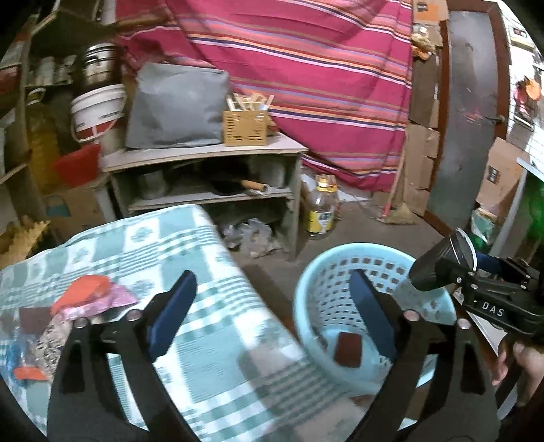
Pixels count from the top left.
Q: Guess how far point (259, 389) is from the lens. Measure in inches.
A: 6.1 inches.
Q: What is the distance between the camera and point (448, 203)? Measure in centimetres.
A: 113.1 centimetres.
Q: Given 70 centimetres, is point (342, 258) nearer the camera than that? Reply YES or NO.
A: YES.
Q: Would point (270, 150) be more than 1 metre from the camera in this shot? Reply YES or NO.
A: NO.
